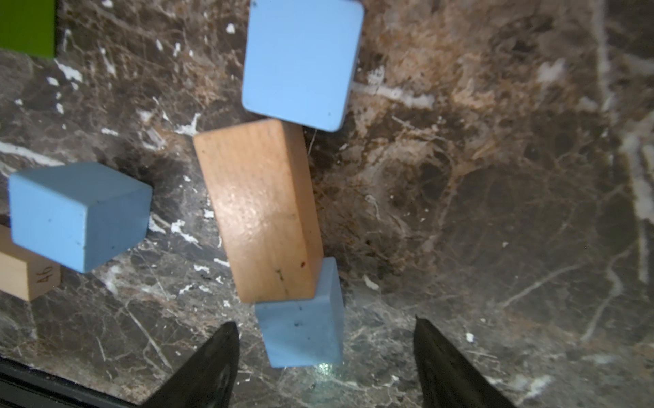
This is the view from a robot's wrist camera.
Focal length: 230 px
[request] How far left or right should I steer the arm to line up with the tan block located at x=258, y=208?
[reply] 0.9 inches to the left.
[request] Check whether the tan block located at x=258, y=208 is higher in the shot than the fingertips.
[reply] Yes.
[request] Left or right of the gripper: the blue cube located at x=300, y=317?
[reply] Left.
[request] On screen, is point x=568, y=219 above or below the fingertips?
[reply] Above.
